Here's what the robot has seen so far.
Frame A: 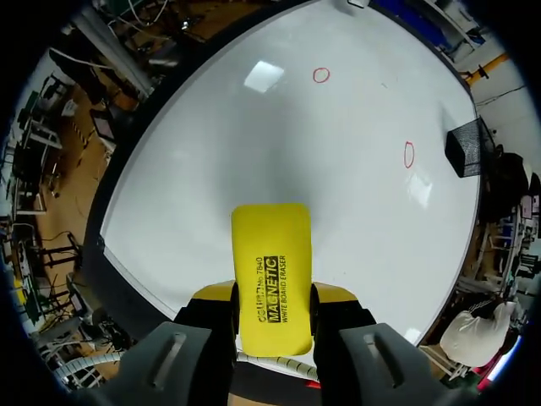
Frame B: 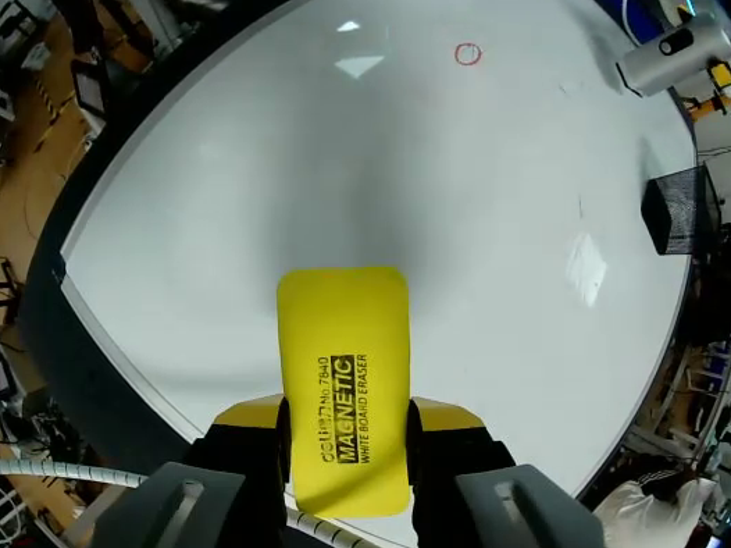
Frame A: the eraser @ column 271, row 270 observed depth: 9.1 cm
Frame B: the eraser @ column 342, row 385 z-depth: 9.2 cm
